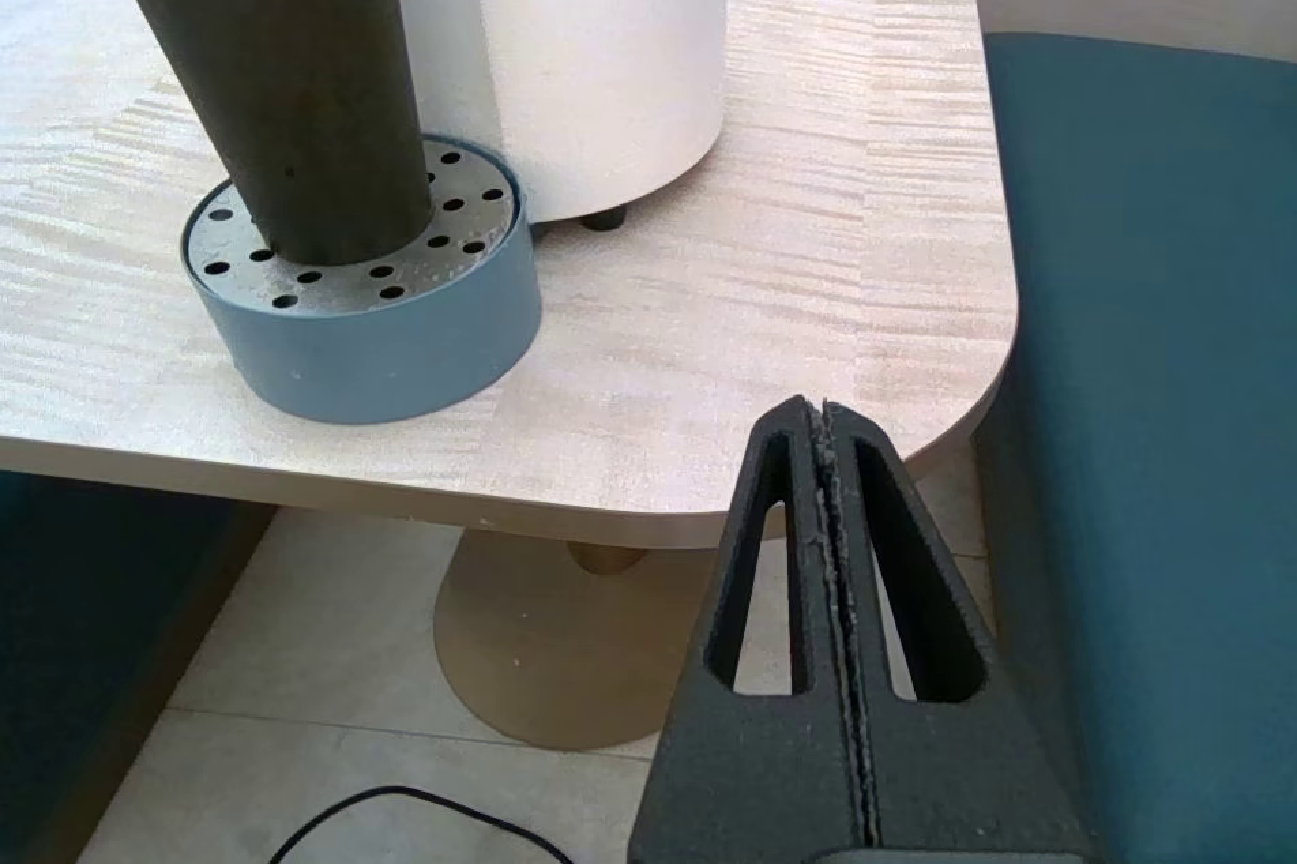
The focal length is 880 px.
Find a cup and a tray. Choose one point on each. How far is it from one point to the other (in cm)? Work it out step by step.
Cup: pixel (294, 112), depth ≈ 26.3 cm
Tray: pixel (382, 335), depth ≈ 29.5 cm
Offset across the image ≈ 6.4 cm
Depth offset = 29.5 - 26.3 = 3.2 cm
Total distance = sqrt(offset across the image^2 + depth offset^2) = sqrt(6.4^2 + 3.2^2) = 7.2 cm
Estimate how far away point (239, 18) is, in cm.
23.8
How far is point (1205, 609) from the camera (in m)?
0.641
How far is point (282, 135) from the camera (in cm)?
26.7
